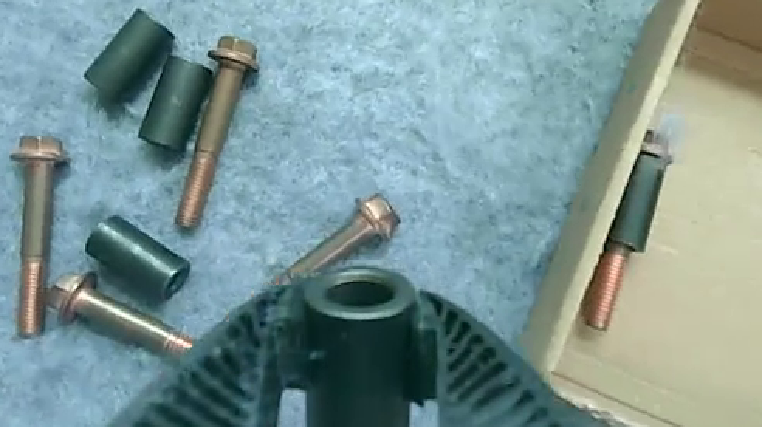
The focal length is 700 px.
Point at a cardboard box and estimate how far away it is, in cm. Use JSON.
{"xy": [734, 358], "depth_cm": 25.6}
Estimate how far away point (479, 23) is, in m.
0.281
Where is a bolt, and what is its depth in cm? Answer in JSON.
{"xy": [39, 153], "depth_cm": 25.8}
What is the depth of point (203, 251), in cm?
26.7
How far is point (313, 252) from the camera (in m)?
0.257
